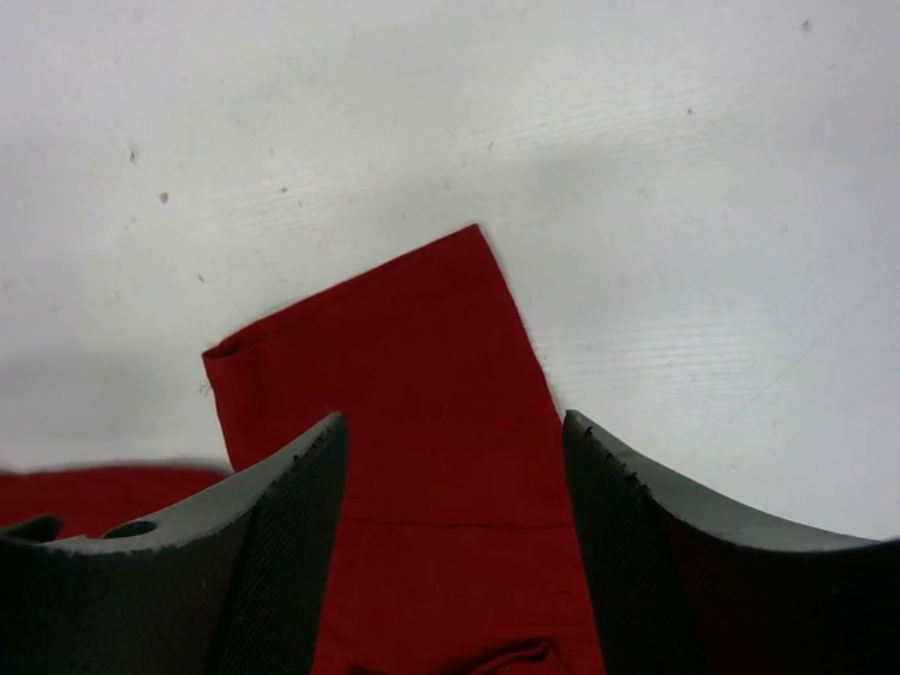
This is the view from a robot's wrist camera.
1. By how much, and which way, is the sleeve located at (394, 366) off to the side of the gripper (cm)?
Left 3.5 centimeters
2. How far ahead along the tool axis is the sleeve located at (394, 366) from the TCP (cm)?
10.4 centimeters
